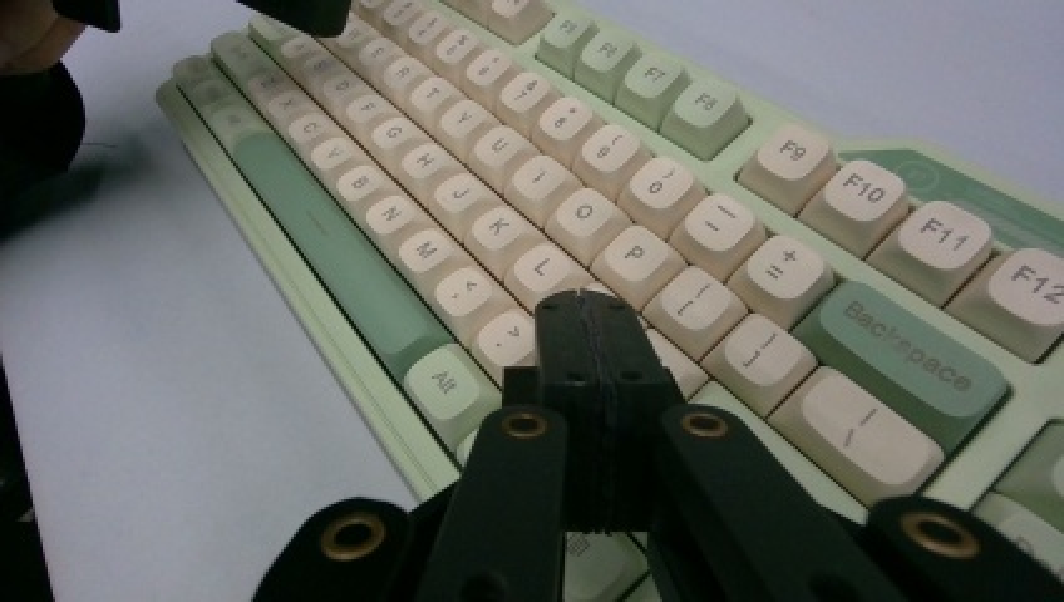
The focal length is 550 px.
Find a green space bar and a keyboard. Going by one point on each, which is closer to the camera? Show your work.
Green space bar: at (400, 329), depth ≈ 14.1 cm
Keyboard: at (475, 156), depth ≈ 16.7 cm
Depths: 14.1 < 16.7
Closer: green space bar
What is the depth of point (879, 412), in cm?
10.6
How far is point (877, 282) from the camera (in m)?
0.122
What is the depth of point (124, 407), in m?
0.177
